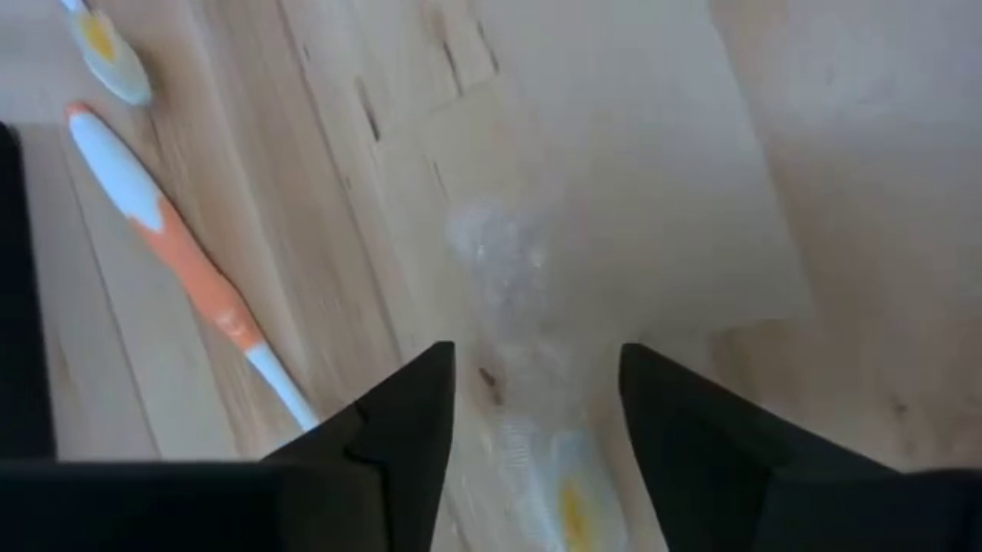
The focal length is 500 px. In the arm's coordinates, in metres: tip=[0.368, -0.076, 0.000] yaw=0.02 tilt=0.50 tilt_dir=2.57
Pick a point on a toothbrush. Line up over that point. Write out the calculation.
Toothbrush: pixel (114, 63)
Spot straight below the gripper: (554, 351)
Error right in the picture ≈ -0.142 m
Error up in the picture ≈ 0.082 m
Picture right, in the arm's axes = (cos(yaw), sin(yaw)) = (cos(0.02), sin(0.02)) = (1.000, 0.020)
Picture up, in the arm's axes = (-sin(yaw), cos(yaw)) = (-0.020, 1.000)
Move = error right × picture right + error up × picture up = -0.142 × (1.000, 0.020) + 0.082 × (-0.020, 1.000) = (-0.144, 0.079) m
Target = tip + move = (0.368, -0.076) + (-0.144, 0.079) = (0.224, 0.003) m
Distance to move = √((-0.144)² + 0.079²) = 0.164 m
Lined up before moving (within 0.02 m)? 0.164 ≥ 0.02, so no
